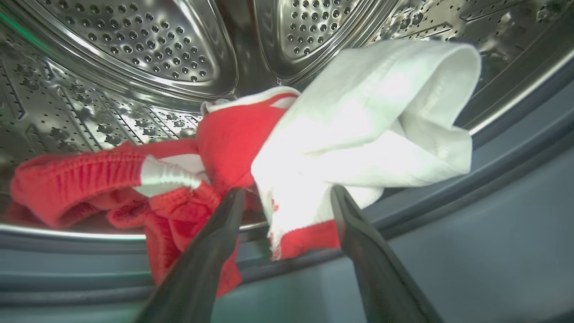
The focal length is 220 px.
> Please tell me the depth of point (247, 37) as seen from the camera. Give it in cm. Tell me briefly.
The range from the camera to point (247, 37) is 28.2 cm.
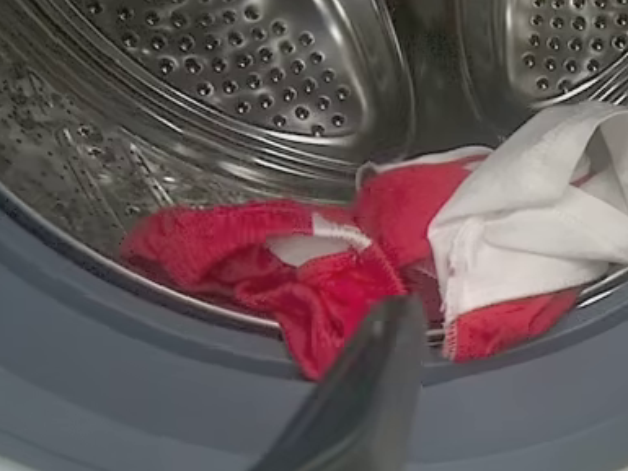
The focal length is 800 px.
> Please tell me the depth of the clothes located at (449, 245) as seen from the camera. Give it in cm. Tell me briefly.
The range from the camera to the clothes located at (449, 245) is 31.4 cm.
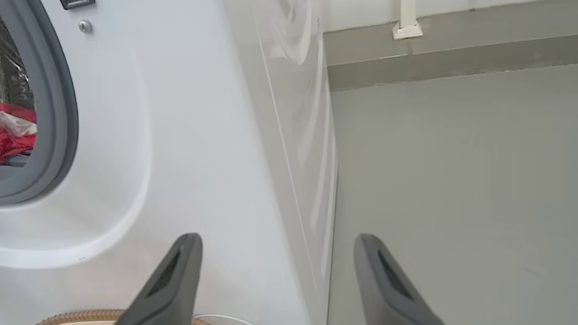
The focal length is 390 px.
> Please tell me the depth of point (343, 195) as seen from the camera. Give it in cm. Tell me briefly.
The range from the camera to point (343, 195) is 76.5 cm.
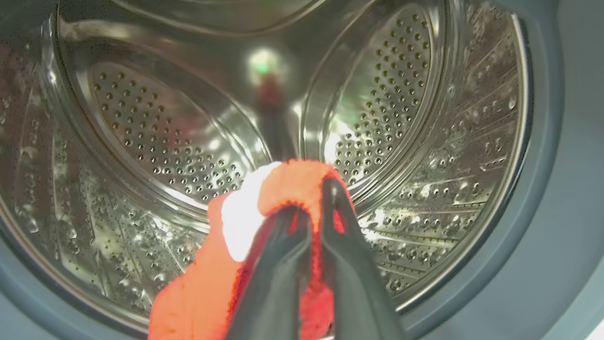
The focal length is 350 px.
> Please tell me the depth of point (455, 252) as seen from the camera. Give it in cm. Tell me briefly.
The range from the camera to point (455, 252) is 23.6 cm.
